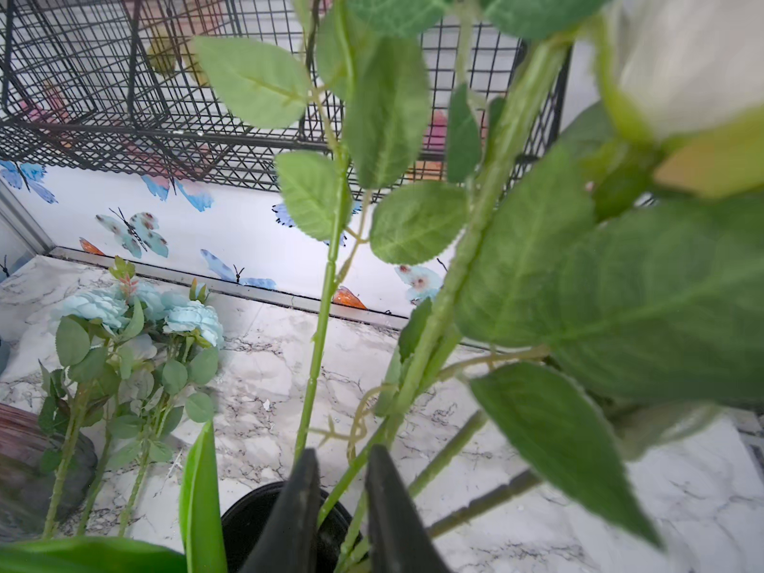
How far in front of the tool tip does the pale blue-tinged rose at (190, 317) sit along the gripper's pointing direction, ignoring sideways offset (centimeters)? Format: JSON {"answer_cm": 29.1}
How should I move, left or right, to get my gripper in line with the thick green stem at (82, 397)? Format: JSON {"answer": "left"}
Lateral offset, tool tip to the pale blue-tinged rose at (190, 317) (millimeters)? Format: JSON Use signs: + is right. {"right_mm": -190}
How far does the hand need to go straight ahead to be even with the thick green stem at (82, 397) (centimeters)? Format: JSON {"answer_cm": 19.1}
